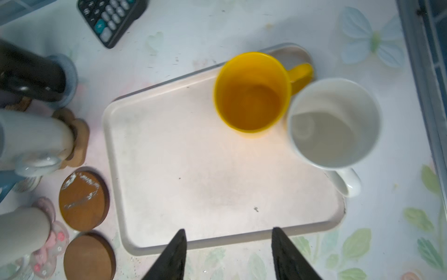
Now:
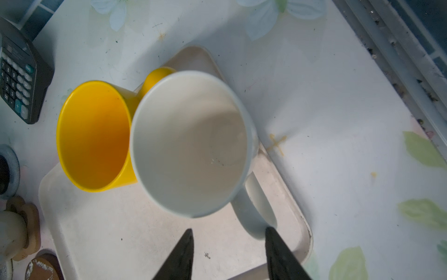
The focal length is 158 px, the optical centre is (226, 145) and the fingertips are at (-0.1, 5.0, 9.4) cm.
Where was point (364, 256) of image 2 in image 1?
[371, 235]
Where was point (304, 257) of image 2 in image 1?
[334, 226]
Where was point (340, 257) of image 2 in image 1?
[355, 232]
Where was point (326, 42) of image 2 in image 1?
[395, 88]
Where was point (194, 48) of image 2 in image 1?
[299, 50]
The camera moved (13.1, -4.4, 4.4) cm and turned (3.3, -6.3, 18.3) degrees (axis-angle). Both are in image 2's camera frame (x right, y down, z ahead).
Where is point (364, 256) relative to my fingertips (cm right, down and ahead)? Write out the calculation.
Match in image 1: (371, 235)
Lens distortion: small
Corrected for the turn = (371, 235) rotated by (-3.3, 6.3, -18.3) degrees = (439, 198)
Parallax in x = 439 - 364 = 75 px
Pixels from centre = 439 - 226 = 213 px
Depth = (focal length * move right - pixels from centre * move ahead) / parallax = (158 * 13.1 - 213 * 4.4) / 75 = (2069.8 - 937.2) / 75 = 1132.6 / 75 = 15.1 cm
Right of the camera ≈ 13.2 cm
Down from the camera ≈ 9.9 cm
From the fingertips = (right, down, depth) - fingertips = (13.2, 9.9, 15.1) - (-0.1, 5.0, 9.4) = (13.3, 4.9, 5.7) cm
Would the fingertips close on that exact spot? no
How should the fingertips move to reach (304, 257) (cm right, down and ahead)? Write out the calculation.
Match in image 1: (334, 226)
Lens distortion: small
Corrected for the turn = (334, 226) rotated by (-3.3, 6.3, -18.3) degrees = (390, 200)
Parallax in x = 390 - 304 = 86 px
Pixels from centre = 390 - 226 = 164 px
Depth = (focal length * move right - pixels from centre * move ahead) / parallax = (158 * 13.1 - 164 * 4.4) / 86 = (2069.8 - 721.6) / 86 = 1348.2 / 86 = 15.7 cm
Right of the camera ≈ 7.7 cm
Down from the camera ≈ 10.3 cm
From the fingertips = (right, down, depth) - fingertips = (7.7, 10.3, 15.7) - (-0.1, 5.0, 9.4) = (7.8, 5.3, 6.3) cm
Would the fingertips close on that exact spot? no
